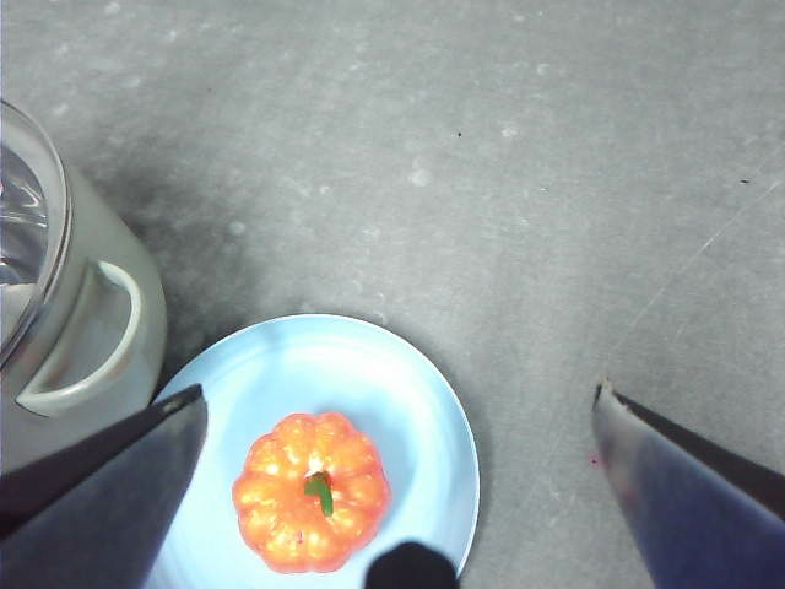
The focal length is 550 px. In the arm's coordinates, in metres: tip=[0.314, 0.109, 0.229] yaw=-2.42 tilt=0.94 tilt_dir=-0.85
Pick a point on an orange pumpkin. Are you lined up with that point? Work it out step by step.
Orange pumpkin: pixel (312, 490)
Spot straight below the gripper: (394, 540)
Error right in the picture: about -0.041 m
Error up in the picture: about 0.013 m
Picture right, in the arm's axes = (cos(yaw), sin(yaw)) = (cos(-2.42), sin(-2.42)) = (-0.751, -0.661)
Picture up, in the arm's axes = (-sin(yaw), cos(yaw)) = (0.661, -0.751)
Move = error right * picture right + error up * picture up = -0.041 * (-0.751, -0.661) + 0.013 * (0.661, -0.751) = (0.039, 0.017) m
Target = tip + move = (0.314, 0.109) + (0.039, 0.017) = (0.353, 0.126) m
Distance to move = sqrt(0.039^2 + 0.017^2) = 0.043 m
Lined up (within 0.02 m)? 0.043 >= 0.02, so no
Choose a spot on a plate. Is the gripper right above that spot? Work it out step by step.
Plate: pixel (282, 367)
Spot straight below the gripper: (394, 540)
Error right in the picture: about -0.074 m
Error up in the picture: about 0.100 m
Picture right, in the arm's axes = (cos(yaw), sin(yaw)) = (cos(-2.42), sin(-2.42)) = (-0.751, -0.661)
Picture up, in the arm's axes = (-sin(yaw), cos(yaw)) = (0.661, -0.751)
Move = error right * picture right + error up * picture up = -0.074 * (-0.751, -0.661) + 0.100 * (0.661, -0.751) = (0.122, -0.026) m
Target = tip + move = (0.314, 0.109) + (0.122, -0.026) = (0.436, 0.083) m
Distance to move = sqrt(0.122^2 + (-0.026)^2) = 0.125 m
Lined up (within 0.02 m)? 0.125 >= 0.02, so no
